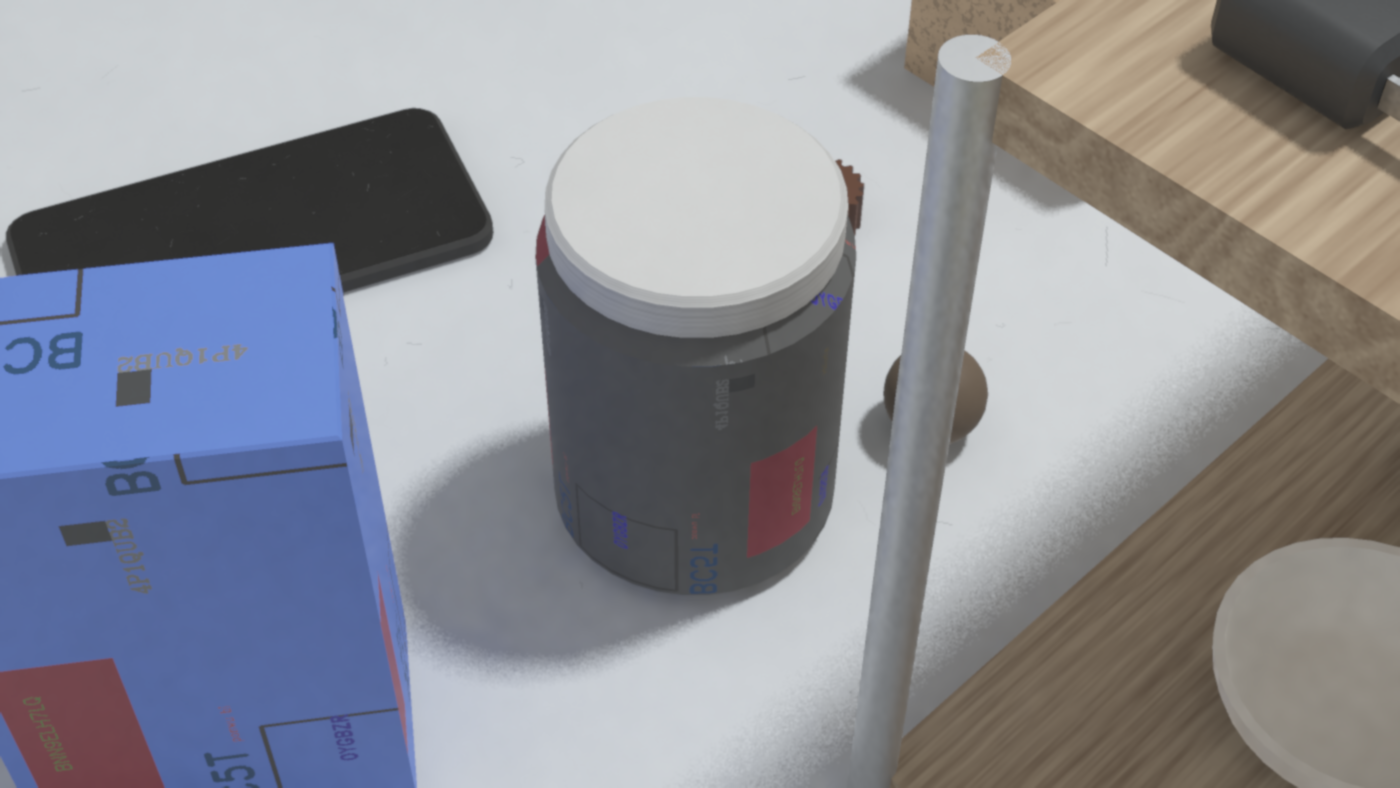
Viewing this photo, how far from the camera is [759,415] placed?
513mm

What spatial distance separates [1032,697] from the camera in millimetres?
536

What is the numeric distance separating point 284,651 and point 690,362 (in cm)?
12.2

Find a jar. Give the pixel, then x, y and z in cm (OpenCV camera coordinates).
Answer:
[695, 341], at (-0.1, -1.3, 49.3)

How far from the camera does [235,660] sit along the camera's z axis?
1.530 ft

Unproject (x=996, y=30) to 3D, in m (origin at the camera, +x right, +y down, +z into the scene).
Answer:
(0.104, -0.127, 0.684)

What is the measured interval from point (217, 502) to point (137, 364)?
3.5 cm

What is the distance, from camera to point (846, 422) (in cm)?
62.0

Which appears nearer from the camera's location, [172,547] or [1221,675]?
[172,547]

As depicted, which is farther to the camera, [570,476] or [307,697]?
[570,476]

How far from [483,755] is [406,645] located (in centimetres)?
4.1

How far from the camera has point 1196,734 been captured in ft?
1.73

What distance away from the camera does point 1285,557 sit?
0.53 m

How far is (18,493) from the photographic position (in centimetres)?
40.9

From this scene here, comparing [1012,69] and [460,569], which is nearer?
[1012,69]

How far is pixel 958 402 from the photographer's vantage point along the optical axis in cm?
59.2

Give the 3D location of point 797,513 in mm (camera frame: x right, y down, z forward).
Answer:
(28, 34, 559)

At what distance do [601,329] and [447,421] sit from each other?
13.6cm
